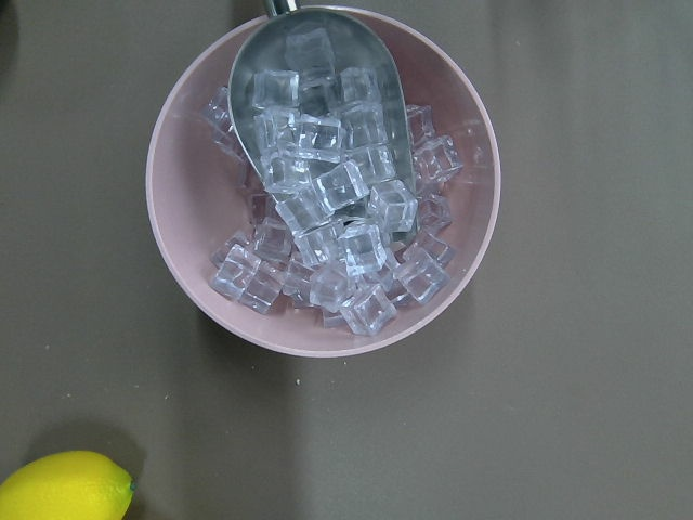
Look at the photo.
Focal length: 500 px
Give the depth of the surface at (28, 128) relative to the camera. Tell me briefly. Approximately 0.383 metres.
distance from the surface at (557, 360) to the surface at (373, 189)? Tell me briefly. ~0.198 metres
How far does the camera sit from the surface at (492, 173)? Tell me briefly. Approximately 0.286 metres.
Report the depth value at the surface at (59, 497). Tell me briefly. Close to 0.316 metres.
